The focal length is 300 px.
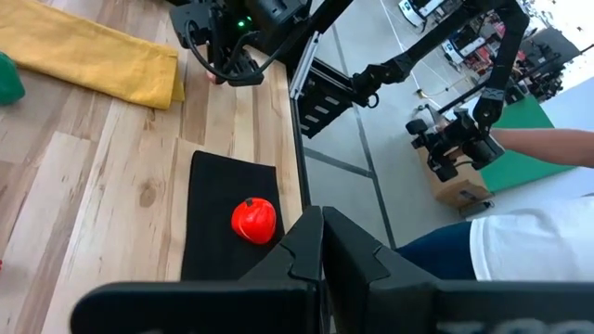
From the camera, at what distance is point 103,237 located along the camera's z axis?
0.322 metres

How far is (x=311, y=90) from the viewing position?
80.3cm

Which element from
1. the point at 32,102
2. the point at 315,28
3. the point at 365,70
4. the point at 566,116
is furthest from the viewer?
the point at 566,116

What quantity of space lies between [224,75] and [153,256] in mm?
258

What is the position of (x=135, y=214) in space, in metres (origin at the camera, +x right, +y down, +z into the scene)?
(-0.193, 0.053, 0.354)

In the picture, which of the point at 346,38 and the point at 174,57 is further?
the point at 346,38

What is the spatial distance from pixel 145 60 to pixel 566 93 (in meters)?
3.851

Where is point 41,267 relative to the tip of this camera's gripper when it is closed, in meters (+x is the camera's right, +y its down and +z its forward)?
(-0.251, 0.073, 0.169)

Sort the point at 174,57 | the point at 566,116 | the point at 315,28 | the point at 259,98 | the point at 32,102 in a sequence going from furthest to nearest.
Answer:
the point at 566,116 → the point at 315,28 → the point at 259,98 → the point at 174,57 → the point at 32,102

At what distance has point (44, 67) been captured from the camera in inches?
14.04

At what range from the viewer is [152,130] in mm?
421

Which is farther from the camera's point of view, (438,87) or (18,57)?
(438,87)

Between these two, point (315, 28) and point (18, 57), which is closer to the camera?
point (18, 57)

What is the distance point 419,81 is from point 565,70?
1706 millimetres

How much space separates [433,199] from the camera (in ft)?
9.832

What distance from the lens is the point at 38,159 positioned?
0.319m

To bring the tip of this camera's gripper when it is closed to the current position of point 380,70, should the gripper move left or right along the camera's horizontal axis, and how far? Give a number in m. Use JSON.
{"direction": "right", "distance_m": 0.209}

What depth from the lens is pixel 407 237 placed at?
2.380 metres

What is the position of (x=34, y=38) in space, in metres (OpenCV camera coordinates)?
(-0.328, -0.163, 0.370)

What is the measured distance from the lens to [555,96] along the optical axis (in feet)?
9.879

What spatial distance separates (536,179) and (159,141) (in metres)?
3.333

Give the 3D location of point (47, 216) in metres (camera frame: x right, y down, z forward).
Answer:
(-0.253, 0.047, 0.300)

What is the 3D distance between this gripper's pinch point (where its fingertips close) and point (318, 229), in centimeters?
2.7

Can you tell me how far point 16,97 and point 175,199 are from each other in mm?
198

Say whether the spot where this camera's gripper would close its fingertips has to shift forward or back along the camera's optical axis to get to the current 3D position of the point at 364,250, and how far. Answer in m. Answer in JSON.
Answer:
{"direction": "back", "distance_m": 0.038}

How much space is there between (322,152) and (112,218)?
6.303ft

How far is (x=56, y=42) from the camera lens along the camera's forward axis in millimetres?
385
